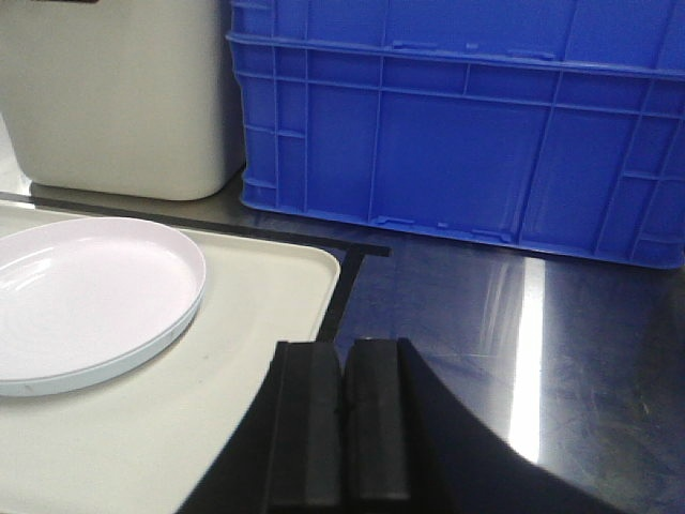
Tell me the distance from the viewpoint to the plate @ [80, 300]. A rough figure will do.
=> 394 millimetres.
Which is nearest the camera out of the tray @ [258, 311] and the spot at pixel [117, 103]?
=> The tray @ [258, 311].
Range to the spot at pixel [675, 356]? A rough figure will do.
=> 367 millimetres.
